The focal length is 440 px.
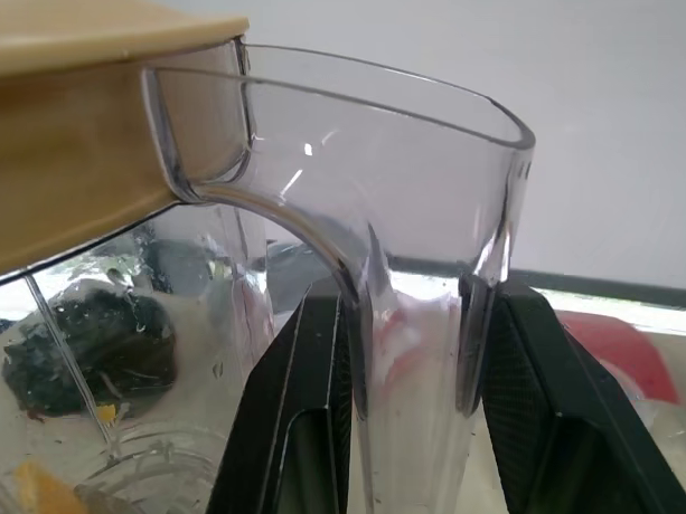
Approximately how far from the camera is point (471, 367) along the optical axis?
8.1 centimetres

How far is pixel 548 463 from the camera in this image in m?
0.062

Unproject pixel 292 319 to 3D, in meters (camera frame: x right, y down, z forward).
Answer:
(-0.008, 0.010, 0.073)

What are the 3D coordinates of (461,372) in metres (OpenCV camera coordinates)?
(0.021, 0.021, 0.078)

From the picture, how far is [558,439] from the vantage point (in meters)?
0.060

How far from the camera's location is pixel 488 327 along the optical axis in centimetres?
8.0

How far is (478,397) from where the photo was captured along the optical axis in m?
0.086

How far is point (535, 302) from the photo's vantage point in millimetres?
75

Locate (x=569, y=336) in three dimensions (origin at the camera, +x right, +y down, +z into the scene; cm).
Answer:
(3.7, 1.3, 7.1)

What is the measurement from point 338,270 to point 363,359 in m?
0.016

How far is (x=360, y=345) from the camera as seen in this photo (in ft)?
0.242

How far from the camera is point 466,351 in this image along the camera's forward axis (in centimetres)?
7.4

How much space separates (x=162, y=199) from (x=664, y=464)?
82 millimetres

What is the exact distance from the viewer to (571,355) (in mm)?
67
